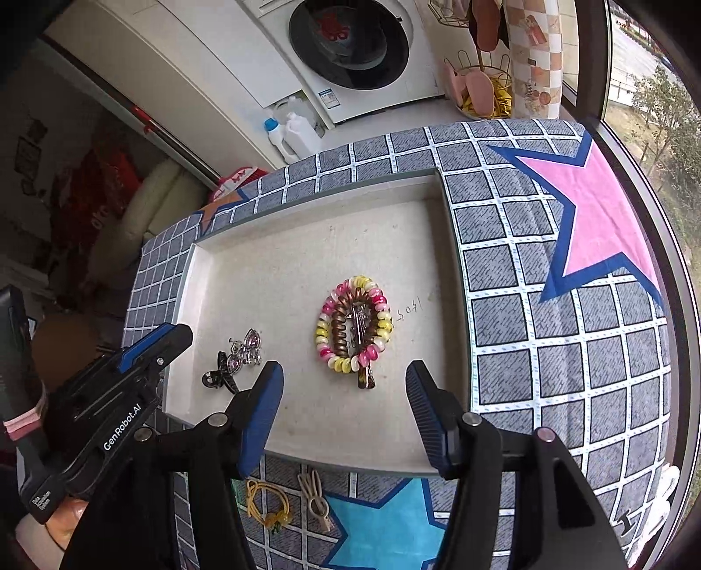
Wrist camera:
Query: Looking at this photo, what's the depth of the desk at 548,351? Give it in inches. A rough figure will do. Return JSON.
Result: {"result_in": 5}
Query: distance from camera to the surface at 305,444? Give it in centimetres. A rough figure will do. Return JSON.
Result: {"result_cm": 19}
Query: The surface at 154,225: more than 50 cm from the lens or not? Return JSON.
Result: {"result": true}
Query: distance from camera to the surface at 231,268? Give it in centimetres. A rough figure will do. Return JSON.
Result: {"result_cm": 29}
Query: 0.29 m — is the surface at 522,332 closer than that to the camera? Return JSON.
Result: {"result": true}
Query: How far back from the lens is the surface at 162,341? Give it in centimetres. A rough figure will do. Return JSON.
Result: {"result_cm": 15}
